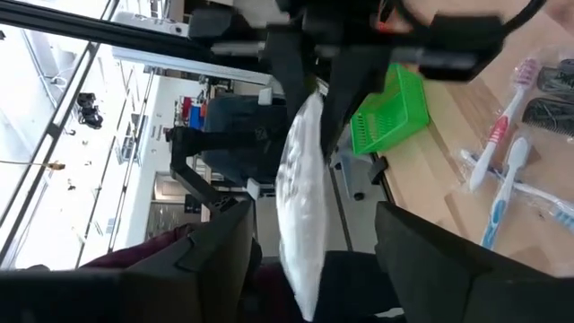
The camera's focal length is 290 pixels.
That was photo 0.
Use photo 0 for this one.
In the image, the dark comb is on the right.
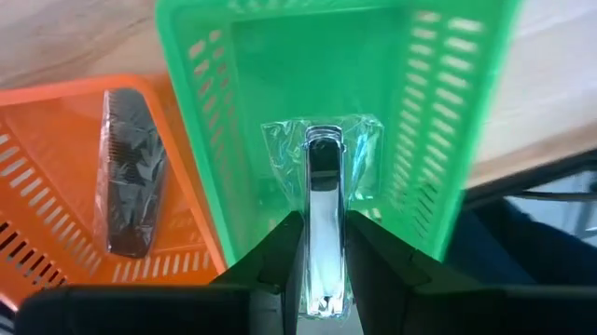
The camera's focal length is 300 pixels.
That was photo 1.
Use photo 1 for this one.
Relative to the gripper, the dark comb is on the left.
